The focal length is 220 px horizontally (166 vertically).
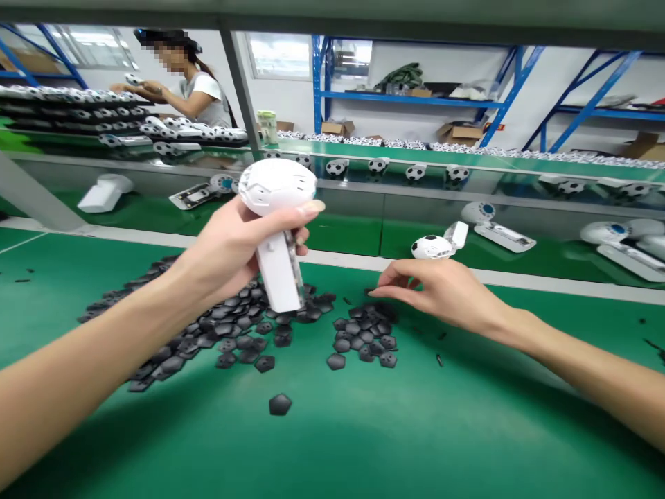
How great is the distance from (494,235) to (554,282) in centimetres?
15.4

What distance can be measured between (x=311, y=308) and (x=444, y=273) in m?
0.176

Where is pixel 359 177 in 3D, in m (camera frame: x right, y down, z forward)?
(0.106, -0.372, 0.827)

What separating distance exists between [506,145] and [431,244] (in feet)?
10.188

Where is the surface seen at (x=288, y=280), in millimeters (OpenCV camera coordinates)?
(-38, 36, 192)

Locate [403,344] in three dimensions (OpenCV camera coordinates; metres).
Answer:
(0.084, 0.148, 0.254)

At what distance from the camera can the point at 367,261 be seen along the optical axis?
37.5cm

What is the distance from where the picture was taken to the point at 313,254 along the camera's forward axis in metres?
0.378

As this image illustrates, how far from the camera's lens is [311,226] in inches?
18.23

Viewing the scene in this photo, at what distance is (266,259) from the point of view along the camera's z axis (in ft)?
0.595

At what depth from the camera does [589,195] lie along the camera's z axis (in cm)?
82.5

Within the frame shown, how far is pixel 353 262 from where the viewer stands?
371 millimetres

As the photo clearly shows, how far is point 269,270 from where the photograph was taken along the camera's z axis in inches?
7.32

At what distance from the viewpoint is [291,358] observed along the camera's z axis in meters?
0.241

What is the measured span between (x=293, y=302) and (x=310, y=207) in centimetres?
11.4

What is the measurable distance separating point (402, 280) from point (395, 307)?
0.057 meters

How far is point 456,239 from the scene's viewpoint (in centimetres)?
37.9
